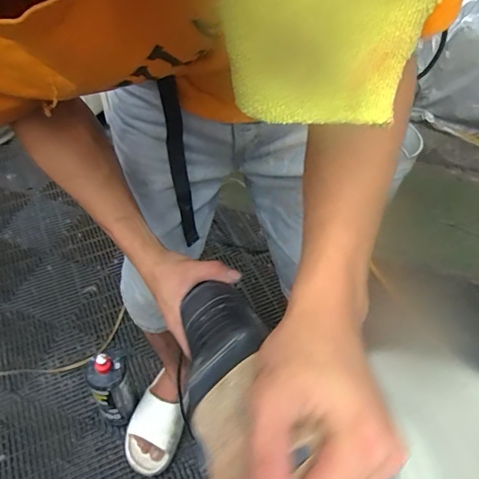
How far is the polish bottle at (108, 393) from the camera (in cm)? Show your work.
Edge pixels: (102, 353), (119, 427)
Actual size ~ 16.6 cm
Size in pixels = sqrt((119 - 102)**2 + (427 - 353)**2) = 76 px
Focal length ~ 420 px
Depth = focal length * actual size / size in pixels = 420 * 16.6 / 76 = 91.7 cm
